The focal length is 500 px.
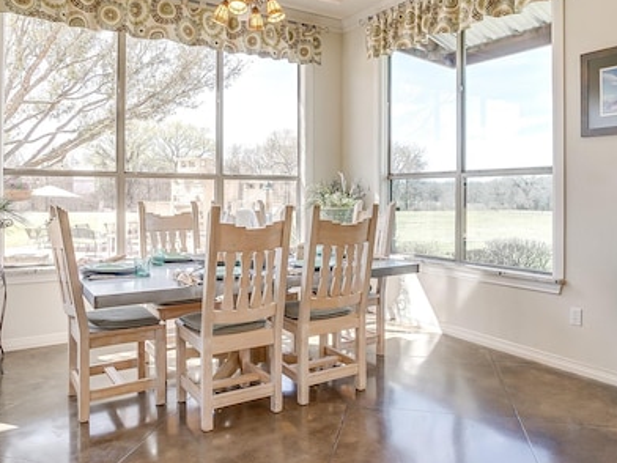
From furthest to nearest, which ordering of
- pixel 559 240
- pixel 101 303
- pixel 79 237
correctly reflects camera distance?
1. pixel 79 237
2. pixel 559 240
3. pixel 101 303

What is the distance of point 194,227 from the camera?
3986mm

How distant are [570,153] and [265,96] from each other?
9.63 ft

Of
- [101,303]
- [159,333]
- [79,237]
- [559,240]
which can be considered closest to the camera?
[101,303]

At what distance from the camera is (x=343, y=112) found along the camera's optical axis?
5.47 metres

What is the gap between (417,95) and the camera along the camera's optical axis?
473 cm

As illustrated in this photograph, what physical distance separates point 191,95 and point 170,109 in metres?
0.24

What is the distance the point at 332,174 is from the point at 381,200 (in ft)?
2.19

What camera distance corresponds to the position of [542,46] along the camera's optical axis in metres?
3.63

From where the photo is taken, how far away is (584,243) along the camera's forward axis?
3.35 meters

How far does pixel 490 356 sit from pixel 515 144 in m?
1.63

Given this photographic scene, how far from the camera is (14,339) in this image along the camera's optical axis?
392cm

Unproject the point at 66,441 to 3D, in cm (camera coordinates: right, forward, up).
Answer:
(-116, 252, -101)

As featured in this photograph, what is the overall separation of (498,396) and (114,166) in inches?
135

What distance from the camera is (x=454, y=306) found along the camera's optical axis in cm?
432

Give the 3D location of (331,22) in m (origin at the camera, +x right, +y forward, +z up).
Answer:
(0.25, 5.29, 2.25)

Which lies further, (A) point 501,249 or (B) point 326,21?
(B) point 326,21

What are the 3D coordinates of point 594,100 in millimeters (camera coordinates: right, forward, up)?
(1871, 3222, 863)

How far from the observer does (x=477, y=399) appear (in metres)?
3.02

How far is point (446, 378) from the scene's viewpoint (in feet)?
11.0

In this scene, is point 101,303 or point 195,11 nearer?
point 101,303

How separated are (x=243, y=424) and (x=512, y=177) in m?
2.70

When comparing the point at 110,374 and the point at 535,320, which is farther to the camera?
the point at 535,320
